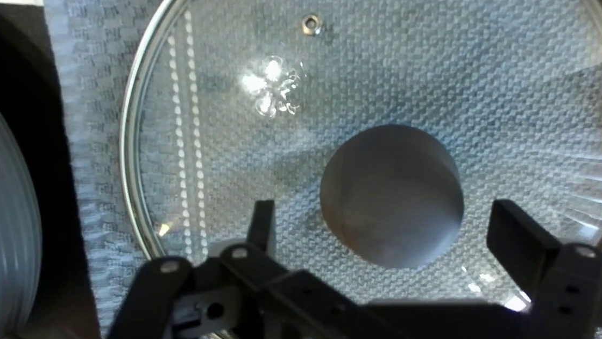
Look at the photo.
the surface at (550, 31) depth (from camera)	18.9 centimetres
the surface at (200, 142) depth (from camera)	20.4 centimetres
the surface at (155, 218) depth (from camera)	21.5 centimetres
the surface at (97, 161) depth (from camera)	20.5 centimetres
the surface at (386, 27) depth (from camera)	18.9 centimetres
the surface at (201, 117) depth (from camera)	20.0 centimetres
